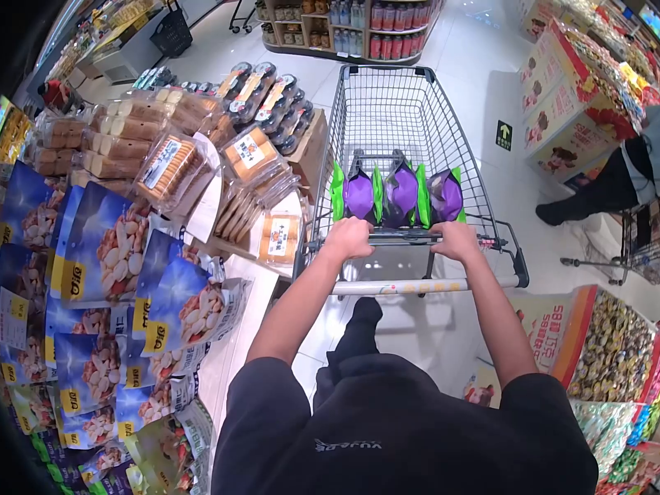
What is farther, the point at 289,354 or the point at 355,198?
the point at 355,198

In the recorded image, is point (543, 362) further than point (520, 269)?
Yes

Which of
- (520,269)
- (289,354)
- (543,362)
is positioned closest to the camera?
(289,354)

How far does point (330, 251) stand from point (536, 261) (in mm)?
1631

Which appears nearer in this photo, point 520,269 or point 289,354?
point 289,354

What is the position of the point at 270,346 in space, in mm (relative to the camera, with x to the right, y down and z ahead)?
(-87, 140, 336)

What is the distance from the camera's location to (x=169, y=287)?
1.272 ft

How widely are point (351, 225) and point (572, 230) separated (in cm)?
170.8

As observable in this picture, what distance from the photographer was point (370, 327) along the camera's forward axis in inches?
39.82

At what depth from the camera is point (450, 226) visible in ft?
1.605

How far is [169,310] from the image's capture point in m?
0.394

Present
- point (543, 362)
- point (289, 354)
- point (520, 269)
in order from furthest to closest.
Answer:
1. point (543, 362)
2. point (520, 269)
3. point (289, 354)

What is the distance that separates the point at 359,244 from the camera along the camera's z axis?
505mm

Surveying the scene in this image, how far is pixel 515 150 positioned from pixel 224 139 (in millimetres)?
1805

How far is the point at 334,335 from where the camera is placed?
4.245 ft

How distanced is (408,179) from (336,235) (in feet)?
1.042

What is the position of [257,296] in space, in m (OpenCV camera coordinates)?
(-0.201, 0.133, 0.666)

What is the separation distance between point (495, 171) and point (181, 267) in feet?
5.968

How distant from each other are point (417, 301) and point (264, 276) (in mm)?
965

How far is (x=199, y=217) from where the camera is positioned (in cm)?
56.0

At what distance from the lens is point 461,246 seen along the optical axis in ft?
1.500

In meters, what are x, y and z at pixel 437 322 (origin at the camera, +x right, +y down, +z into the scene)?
(0.596, 0.423, 1.290)

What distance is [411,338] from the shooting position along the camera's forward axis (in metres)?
1.284
